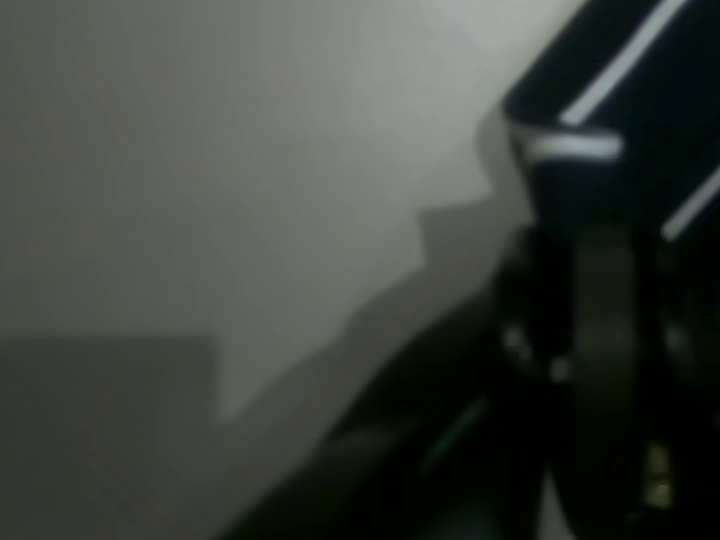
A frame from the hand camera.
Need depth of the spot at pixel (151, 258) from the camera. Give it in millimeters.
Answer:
149
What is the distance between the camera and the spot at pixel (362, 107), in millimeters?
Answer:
142
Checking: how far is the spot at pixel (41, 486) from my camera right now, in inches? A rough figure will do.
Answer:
6
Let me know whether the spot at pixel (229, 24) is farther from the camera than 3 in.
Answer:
Yes
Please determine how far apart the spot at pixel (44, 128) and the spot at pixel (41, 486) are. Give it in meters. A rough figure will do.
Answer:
0.06
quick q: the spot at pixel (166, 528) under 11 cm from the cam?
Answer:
No
